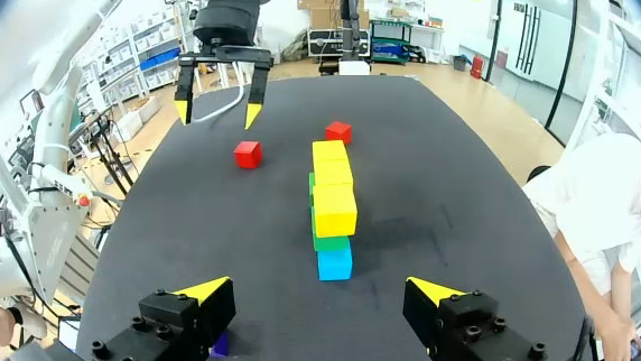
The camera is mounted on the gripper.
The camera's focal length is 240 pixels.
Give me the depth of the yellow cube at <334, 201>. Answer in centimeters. It's 17.5 centimeters away.
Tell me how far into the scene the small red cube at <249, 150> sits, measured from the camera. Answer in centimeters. The small red cube at <249, 150> sits about 32.4 centimeters away.
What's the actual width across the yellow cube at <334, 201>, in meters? It measures about 0.029 meters.
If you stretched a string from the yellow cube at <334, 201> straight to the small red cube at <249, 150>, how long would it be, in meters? About 0.204 meters.
